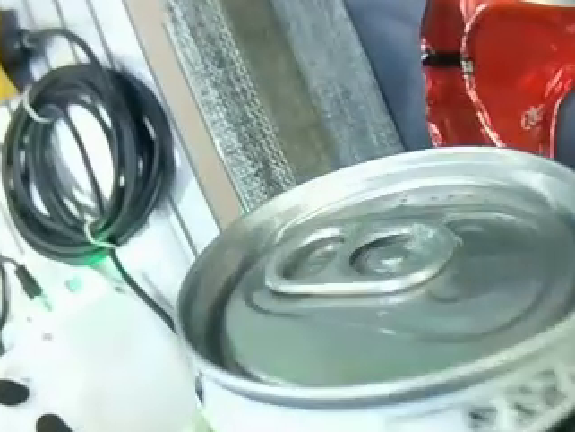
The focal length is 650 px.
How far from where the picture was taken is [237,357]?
0.332ft

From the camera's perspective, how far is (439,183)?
0.423ft

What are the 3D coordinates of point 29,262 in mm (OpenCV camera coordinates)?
(-223, 36, 526)

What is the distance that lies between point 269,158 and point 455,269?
11.5 centimetres

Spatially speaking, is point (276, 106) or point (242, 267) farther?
point (276, 106)

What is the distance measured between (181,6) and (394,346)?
144 millimetres

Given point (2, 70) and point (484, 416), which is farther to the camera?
point (2, 70)

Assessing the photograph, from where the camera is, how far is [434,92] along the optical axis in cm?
19.7

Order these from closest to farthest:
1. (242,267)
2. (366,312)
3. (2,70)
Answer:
(366,312) → (242,267) → (2,70)

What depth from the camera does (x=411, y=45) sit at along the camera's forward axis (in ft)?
0.804

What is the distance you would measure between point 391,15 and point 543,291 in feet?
0.572

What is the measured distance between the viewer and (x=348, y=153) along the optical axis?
25.9 centimetres

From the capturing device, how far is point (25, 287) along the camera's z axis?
0.533 m

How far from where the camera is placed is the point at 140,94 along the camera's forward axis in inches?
18.49

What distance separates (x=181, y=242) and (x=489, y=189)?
38.2 centimetres

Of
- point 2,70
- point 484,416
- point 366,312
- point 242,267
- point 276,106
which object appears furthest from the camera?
point 2,70

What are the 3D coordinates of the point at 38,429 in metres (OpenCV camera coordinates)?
(-0.159, 0.128, 0.370)

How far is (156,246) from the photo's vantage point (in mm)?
484

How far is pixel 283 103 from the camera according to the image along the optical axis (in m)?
0.231

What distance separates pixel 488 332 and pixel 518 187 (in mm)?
40

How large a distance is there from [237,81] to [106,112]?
0.933ft

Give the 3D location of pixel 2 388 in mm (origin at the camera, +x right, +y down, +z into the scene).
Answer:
(-190, 107, 387)
